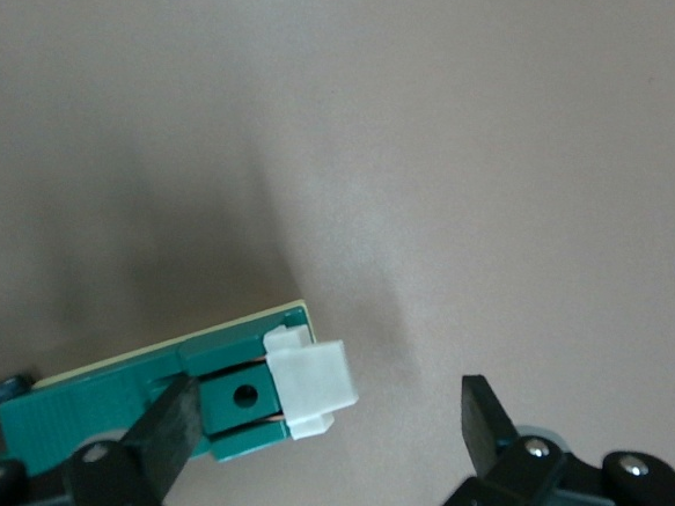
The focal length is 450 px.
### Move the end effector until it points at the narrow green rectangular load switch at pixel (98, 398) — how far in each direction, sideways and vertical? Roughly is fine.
left by 0.09 meters, then down by 0.01 meters

